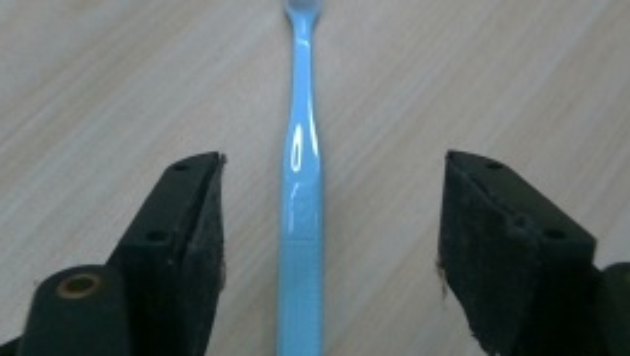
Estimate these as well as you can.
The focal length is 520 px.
<question>Who is nearer to the camera, the spot at pixel (359, 184) or the spot at pixel (520, 354)?</question>
<answer>the spot at pixel (520, 354)</answer>
<question>How far is it from the light blue toothbrush at pixel (301, 200) over to the spot at pixel (82, 44)?</question>
<answer>I'd say 8.9 centimeters.</answer>
<question>Quick check: how far is the spot at pixel (373, 107) from the spot at pixel (520, 354)?</question>
<answer>My estimate is 10.4 centimeters.</answer>
